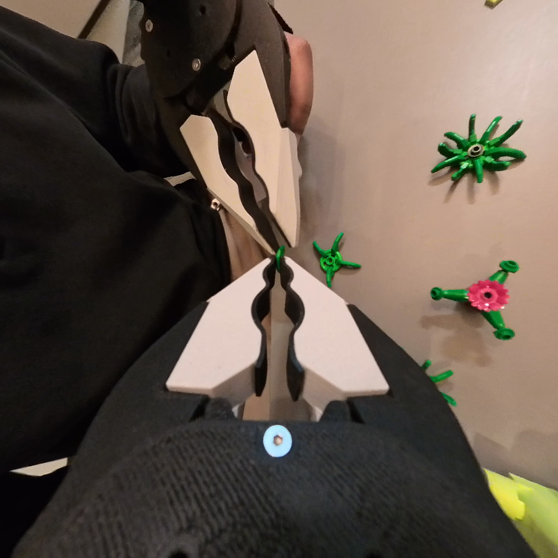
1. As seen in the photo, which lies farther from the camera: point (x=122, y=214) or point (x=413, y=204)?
point (x=122, y=214)
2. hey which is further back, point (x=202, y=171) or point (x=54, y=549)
point (x=202, y=171)
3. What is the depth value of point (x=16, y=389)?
approx. 170mm
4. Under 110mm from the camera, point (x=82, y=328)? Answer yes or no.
no
